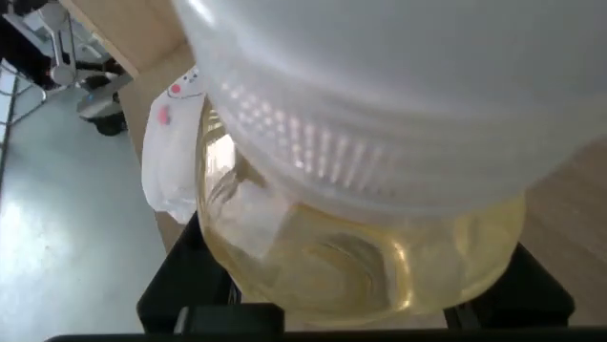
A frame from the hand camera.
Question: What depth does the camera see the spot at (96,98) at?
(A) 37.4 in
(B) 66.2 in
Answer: B

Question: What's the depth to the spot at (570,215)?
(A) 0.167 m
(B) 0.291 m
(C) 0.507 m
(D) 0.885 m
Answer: B

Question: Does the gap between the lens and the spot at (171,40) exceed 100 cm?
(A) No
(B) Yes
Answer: A

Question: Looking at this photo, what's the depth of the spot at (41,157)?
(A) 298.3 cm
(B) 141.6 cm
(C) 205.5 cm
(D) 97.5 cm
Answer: C

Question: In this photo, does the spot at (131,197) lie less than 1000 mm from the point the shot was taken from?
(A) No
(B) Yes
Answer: A

